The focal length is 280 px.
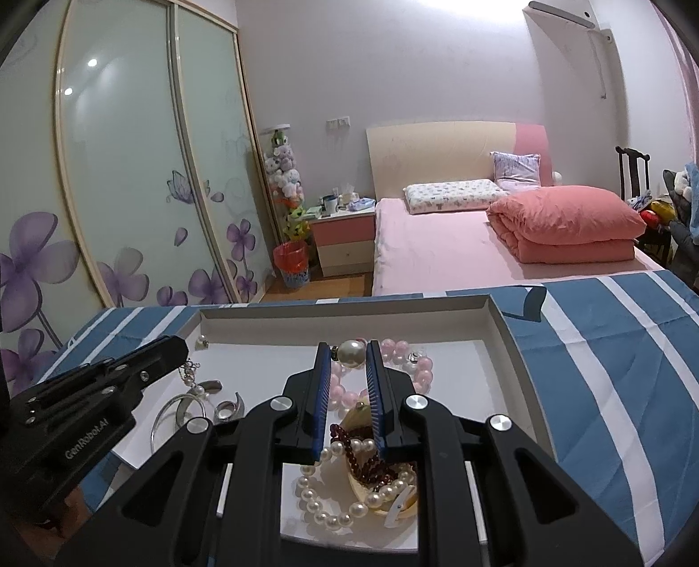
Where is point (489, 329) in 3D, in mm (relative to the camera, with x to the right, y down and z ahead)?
(127, 42, 225)

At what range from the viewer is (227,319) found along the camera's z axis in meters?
0.29

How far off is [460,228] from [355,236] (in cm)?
76.8

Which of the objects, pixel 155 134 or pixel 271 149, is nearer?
pixel 155 134

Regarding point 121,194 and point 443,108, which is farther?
point 443,108

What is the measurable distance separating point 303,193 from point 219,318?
1962mm

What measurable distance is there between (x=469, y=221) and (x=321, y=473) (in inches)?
57.74

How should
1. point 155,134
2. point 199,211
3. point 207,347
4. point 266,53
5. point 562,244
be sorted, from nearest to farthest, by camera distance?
point 207,347, point 562,244, point 155,134, point 199,211, point 266,53

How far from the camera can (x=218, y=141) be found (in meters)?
1.46

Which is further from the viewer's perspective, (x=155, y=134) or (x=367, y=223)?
(x=367, y=223)

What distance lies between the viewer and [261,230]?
6.669ft

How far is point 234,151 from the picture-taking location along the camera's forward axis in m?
1.64

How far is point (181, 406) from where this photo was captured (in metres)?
0.19

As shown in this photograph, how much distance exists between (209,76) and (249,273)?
143.7 centimetres

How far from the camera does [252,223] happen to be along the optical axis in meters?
1.90

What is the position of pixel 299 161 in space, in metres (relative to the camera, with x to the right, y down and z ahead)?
(-0.392, -0.956, 1.981)

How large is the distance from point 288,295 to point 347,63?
1805 millimetres

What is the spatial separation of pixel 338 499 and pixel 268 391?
0.387 feet

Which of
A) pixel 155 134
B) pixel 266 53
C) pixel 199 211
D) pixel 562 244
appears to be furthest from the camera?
pixel 266 53

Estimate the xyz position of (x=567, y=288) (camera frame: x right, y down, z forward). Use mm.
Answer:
(270, 7, 263)

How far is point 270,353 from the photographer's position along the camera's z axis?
0.867 ft

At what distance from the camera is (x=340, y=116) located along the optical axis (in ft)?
5.85

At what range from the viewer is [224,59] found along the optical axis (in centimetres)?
137.0
